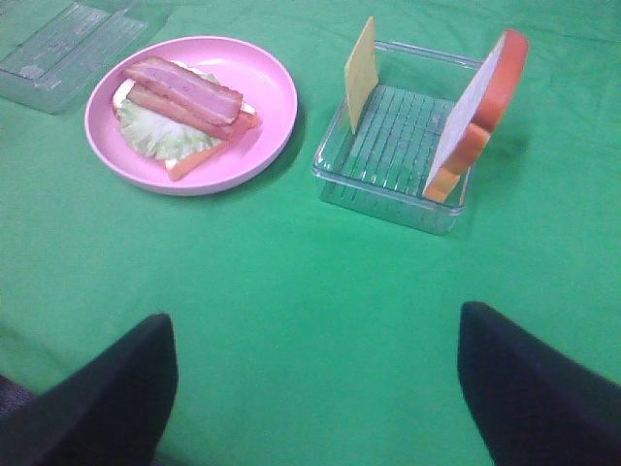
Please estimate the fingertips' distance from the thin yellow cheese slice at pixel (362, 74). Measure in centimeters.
41.6cm
